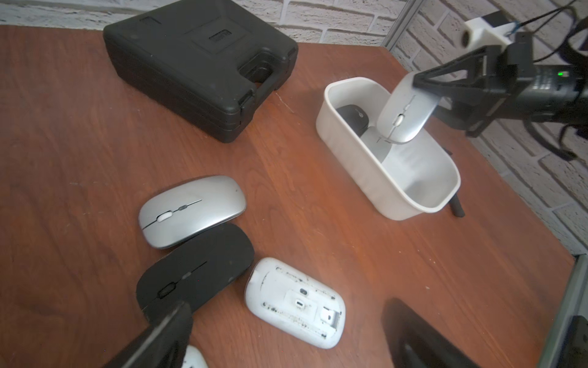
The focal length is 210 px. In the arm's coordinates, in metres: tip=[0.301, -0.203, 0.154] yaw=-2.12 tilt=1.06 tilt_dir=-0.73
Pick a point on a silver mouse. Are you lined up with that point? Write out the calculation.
Silver mouse: pixel (207, 201)
Going straight down, the gripper lands at: (248, 318)
Gap right in the picture ≈ -0.059 m
Gap up in the picture ≈ 0.104 m
Picture right, in the arm's axes = (cos(yaw), sin(yaw)) = (cos(-2.12), sin(-2.12)) = (-0.522, -0.853)
Picture up, in the arm's axes = (-sin(yaw), cos(yaw)) = (0.853, -0.522)
Move = gap right · picture right + gap up · picture up = -0.059 · (-0.522, -0.853) + 0.104 · (0.853, -0.522) = (0.120, -0.004) m
Goal = tip + move = (0.301, -0.203) + (0.120, -0.004) = (0.421, -0.207) m
Length of the move = √(0.120² + (-0.004)²) = 0.120 m
Lined up (within 0.02 m)? 0.120 ≥ 0.02, so no
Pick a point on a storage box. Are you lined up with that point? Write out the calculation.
Storage box: pixel (197, 52)
Going straight down, the gripper lands at: (248, 318)
Gap right in the picture ≈ -0.106 m
Gap up in the picture ≈ 0.284 m
Picture right, in the arm's axes = (cos(yaw), sin(yaw)) = (cos(-2.12), sin(-2.12)) = (-0.522, -0.853)
Picture up, in the arm's axes = (-sin(yaw), cos(yaw)) = (0.853, -0.522)
Move = gap right · picture right + gap up · picture up = -0.106 · (-0.522, -0.853) + 0.284 · (0.853, -0.522) = (0.298, -0.058) m
Goal = tip + move = (0.301, -0.203) + (0.298, -0.058) = (0.599, -0.261) m
Length of the move = √(0.298² + (-0.058)²) = 0.304 m
Lined up (within 0.02 m)? 0.304 ≥ 0.02, so no
